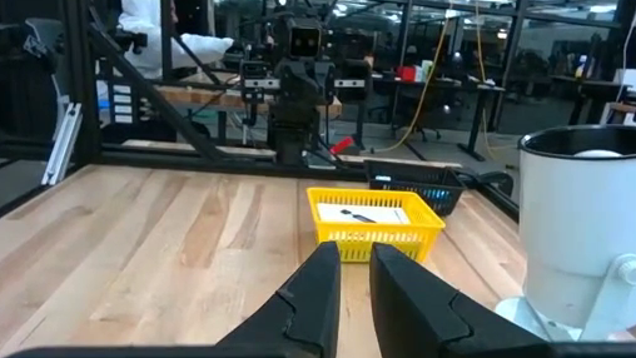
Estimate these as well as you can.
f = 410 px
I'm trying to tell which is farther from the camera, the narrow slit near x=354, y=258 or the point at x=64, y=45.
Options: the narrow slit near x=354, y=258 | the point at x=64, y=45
the point at x=64, y=45
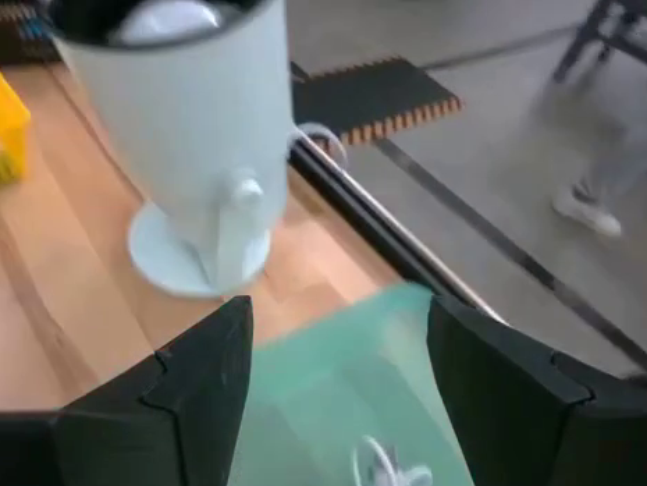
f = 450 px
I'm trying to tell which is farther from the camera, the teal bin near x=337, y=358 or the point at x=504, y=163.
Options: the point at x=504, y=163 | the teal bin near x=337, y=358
the point at x=504, y=163
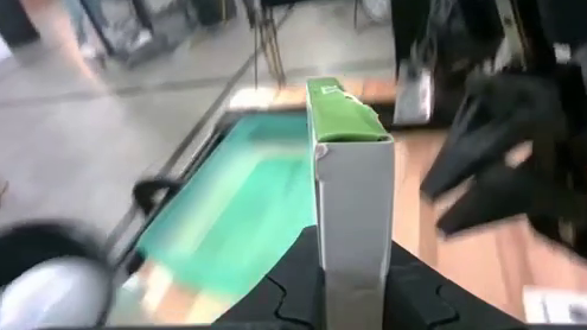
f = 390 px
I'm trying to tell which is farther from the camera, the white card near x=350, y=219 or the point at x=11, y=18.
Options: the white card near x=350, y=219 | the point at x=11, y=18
the point at x=11, y=18
